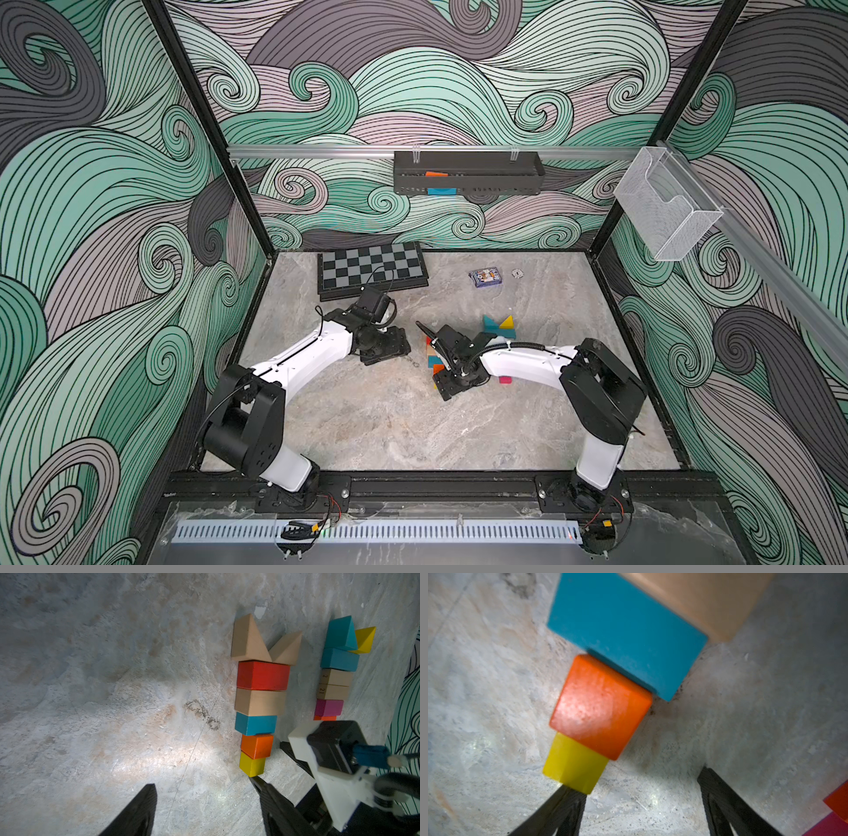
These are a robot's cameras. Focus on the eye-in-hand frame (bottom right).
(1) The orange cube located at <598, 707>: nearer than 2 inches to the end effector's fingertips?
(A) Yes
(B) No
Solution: B
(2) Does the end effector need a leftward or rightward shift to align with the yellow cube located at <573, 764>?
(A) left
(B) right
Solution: A
